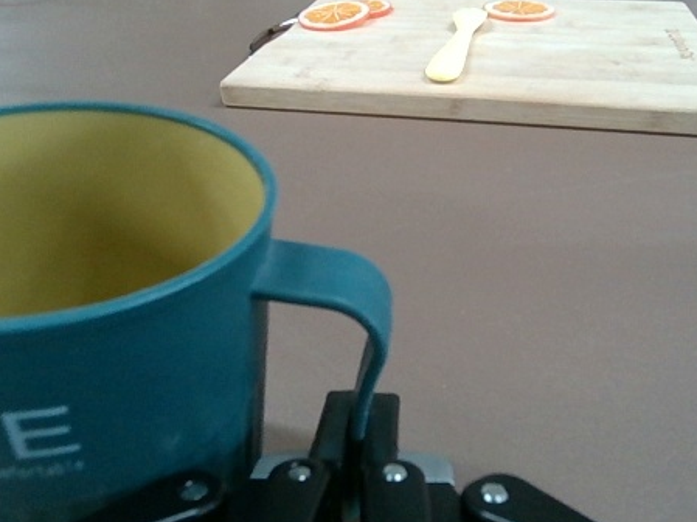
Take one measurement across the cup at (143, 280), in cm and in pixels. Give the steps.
Actual size ≈ 7.8 cm
Edges: (143, 107), (143, 485)
Size in pixels = 485 - 107 = 378 px
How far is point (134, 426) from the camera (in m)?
0.099
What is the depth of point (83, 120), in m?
0.134
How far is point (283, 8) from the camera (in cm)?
59.8
